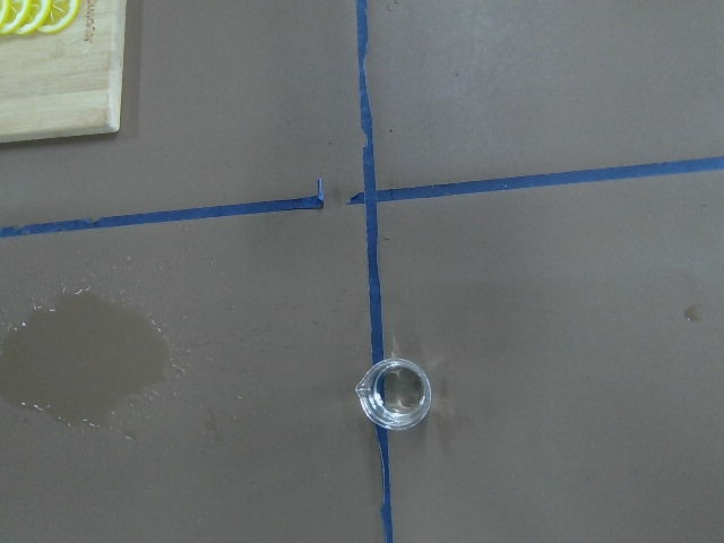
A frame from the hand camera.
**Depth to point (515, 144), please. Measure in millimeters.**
437 millimeters.

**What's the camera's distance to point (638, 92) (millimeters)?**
426 millimeters.

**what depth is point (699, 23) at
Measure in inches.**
16.8 inches.

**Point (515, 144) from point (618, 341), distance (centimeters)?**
17.8 centimeters.

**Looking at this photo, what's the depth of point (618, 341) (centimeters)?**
40.5 centimeters.

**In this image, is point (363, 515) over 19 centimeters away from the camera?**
Yes.

